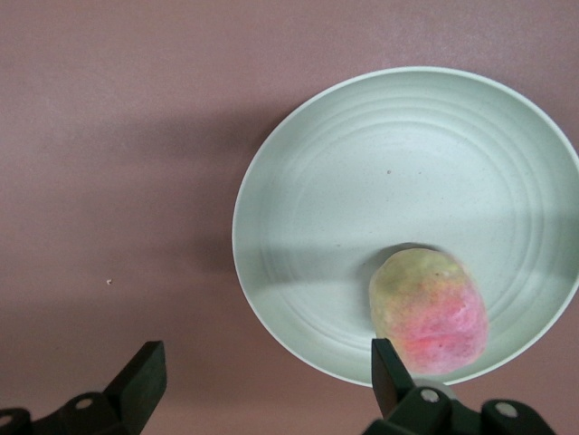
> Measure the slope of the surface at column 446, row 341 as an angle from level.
10°
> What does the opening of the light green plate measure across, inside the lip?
21.4 cm
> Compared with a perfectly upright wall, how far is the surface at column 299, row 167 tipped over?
73°
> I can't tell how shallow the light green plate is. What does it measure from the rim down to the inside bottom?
1.9 cm
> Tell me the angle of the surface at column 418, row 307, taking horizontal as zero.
41°
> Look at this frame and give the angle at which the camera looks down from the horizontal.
70°
